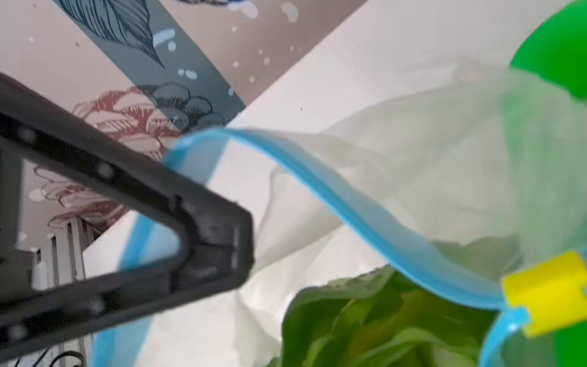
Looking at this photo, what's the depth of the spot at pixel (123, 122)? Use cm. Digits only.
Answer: 57.7
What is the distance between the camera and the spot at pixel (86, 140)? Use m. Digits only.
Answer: 0.089
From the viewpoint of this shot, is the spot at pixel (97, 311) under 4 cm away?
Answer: No
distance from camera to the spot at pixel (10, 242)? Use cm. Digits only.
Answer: 10.5
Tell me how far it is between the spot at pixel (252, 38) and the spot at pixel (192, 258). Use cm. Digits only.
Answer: 52.4
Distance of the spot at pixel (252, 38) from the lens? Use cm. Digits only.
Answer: 58.6
